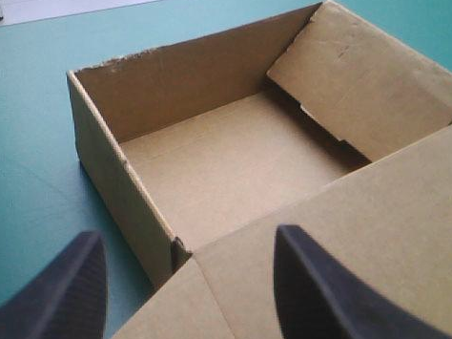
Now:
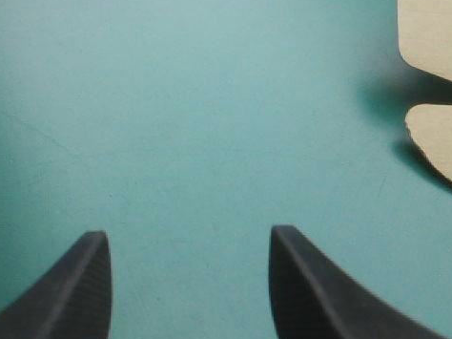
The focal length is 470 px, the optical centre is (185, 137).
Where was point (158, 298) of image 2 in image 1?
out of view
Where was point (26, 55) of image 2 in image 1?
[28, 102]
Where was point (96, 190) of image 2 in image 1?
hidden
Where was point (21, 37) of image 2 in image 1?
[24, 85]
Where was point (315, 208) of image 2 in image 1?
hidden
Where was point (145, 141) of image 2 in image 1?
hidden
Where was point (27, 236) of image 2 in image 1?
[23, 281]
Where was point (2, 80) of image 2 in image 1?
[5, 126]
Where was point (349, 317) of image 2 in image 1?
on the gripper
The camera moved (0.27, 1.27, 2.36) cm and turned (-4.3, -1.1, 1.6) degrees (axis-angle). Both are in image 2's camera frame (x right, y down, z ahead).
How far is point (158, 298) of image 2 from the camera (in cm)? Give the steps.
In image 1: out of view, so can't triangulate
Depth ≈ 31.3 cm
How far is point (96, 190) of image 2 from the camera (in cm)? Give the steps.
In image 1: hidden, so can't triangulate
Depth ≈ 37.0 cm
